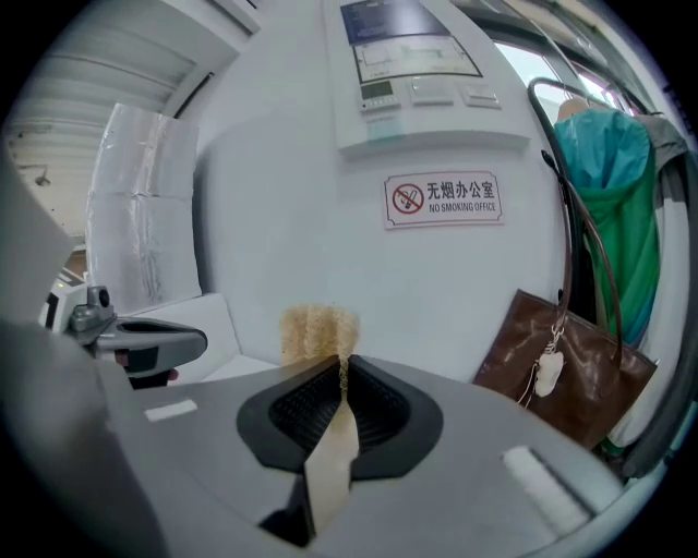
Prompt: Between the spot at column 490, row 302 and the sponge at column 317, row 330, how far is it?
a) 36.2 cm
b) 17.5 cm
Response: a

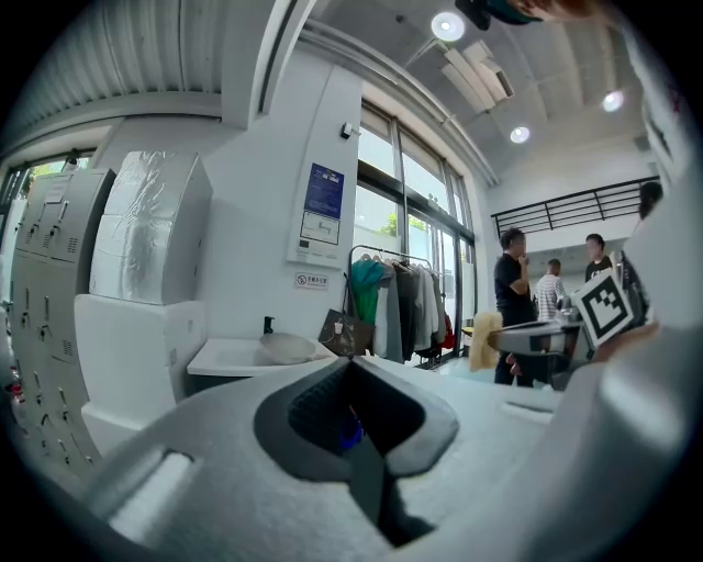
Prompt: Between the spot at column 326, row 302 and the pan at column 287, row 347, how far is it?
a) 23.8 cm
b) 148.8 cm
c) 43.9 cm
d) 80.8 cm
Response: c

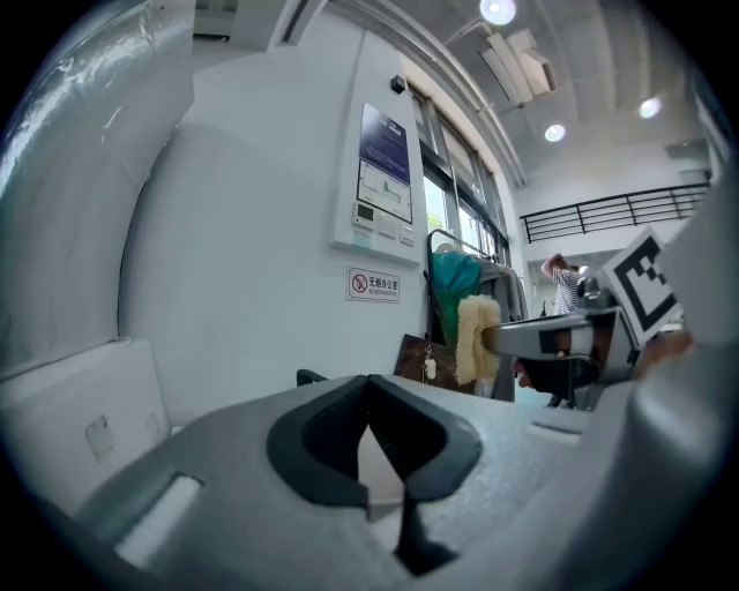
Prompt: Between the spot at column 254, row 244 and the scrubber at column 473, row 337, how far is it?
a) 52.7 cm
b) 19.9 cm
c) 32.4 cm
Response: a

